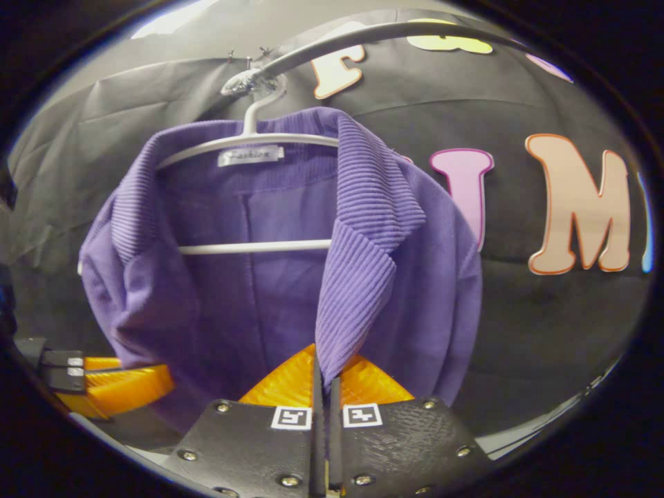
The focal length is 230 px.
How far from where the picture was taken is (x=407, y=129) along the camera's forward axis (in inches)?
15.11

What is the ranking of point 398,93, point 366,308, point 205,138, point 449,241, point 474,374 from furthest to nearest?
point 474,374 > point 398,93 > point 449,241 > point 205,138 > point 366,308

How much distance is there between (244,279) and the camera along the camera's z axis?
0.16 m

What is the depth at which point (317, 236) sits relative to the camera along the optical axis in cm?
16.4

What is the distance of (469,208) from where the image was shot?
0.36m

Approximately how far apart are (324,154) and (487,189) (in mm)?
344

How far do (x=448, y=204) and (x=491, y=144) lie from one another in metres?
0.29

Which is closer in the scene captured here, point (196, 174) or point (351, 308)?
point (351, 308)

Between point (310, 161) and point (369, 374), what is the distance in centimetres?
16.4

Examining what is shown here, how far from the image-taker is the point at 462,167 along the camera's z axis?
1.113 ft

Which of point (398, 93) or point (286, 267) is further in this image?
point (398, 93)

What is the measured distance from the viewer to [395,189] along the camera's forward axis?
127mm

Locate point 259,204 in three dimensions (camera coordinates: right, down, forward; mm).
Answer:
(-55, -39, 160)

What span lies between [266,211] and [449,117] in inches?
16.55

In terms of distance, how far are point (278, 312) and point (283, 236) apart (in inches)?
2.70

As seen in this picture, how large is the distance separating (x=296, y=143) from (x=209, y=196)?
0.264 feet

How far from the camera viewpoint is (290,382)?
0.281 ft

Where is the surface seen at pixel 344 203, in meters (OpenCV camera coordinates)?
(0.006, -0.027, 0.113)

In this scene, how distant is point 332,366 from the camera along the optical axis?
0.315 feet

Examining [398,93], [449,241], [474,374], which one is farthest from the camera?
[474,374]

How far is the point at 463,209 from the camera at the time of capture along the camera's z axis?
367mm

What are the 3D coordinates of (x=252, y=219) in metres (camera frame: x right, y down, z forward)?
(-0.060, -0.026, 0.160)

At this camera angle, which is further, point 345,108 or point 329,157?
point 345,108
